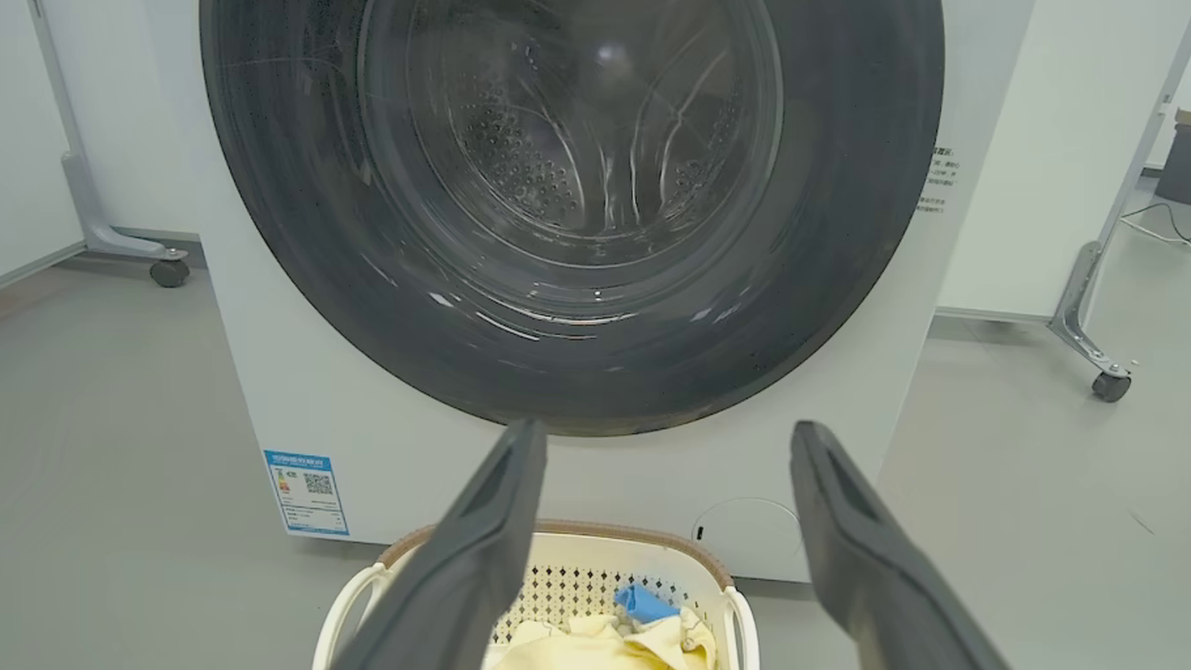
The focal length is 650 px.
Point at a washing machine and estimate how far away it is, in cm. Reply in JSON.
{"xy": [587, 119], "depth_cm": 49.3}
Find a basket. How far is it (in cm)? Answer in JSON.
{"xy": [592, 558], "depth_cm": 57.4}
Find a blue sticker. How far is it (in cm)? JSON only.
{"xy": [302, 473], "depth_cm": 62.1}
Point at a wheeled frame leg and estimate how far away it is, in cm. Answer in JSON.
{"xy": [1110, 387], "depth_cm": 112.0}
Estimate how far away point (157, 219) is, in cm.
120.0
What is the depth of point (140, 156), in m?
1.141
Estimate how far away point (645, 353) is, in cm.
50.5
